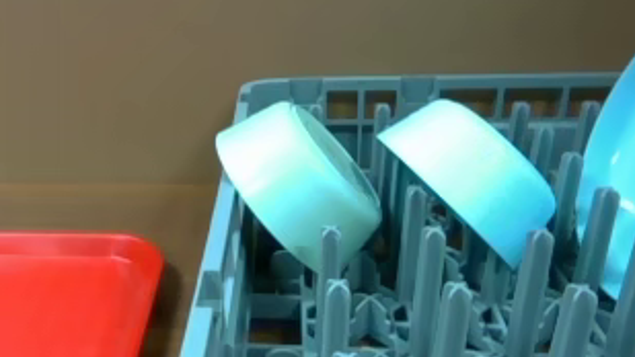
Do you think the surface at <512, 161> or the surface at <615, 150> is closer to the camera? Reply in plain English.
Of the two, the surface at <512, 161> and the surface at <615, 150>, the one nearest the camera is the surface at <512, 161>.
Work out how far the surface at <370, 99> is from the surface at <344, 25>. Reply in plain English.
Measured in 3D, the distance from the surface at <370, 99> to the surface at <344, 25> is 6.8 cm.
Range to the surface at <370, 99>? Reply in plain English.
Looking through the camera, the surface at <370, 99> is about 60.0 cm away.
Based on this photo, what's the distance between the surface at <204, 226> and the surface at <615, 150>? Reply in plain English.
In the real scene, the surface at <204, 226> and the surface at <615, 150> are separated by 29.9 cm, point to point.
